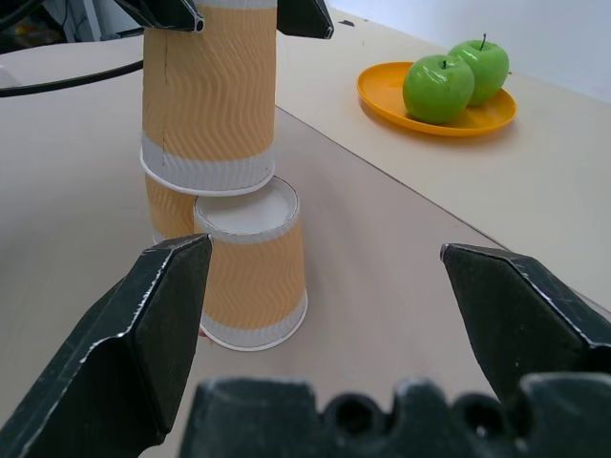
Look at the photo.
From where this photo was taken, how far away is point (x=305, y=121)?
~457mm
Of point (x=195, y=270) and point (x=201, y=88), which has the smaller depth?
point (x=195, y=270)
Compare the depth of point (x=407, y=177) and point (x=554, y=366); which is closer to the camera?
point (x=554, y=366)
